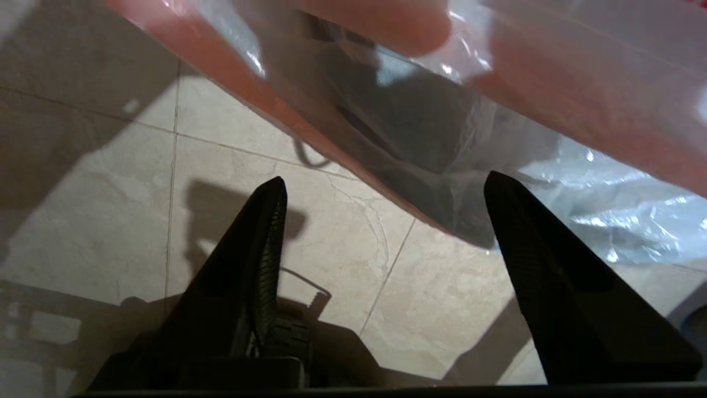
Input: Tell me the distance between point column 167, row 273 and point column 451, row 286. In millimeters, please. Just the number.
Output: 416
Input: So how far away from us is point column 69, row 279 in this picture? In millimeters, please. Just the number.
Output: 510
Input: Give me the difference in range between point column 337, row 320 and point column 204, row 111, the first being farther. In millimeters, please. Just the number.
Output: 179
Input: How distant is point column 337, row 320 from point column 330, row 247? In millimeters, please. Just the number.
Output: 147
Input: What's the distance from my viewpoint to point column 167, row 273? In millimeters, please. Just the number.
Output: 510
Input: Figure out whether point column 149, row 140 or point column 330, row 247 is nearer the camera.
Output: point column 149, row 140
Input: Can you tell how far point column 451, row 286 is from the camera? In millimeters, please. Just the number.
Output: 540
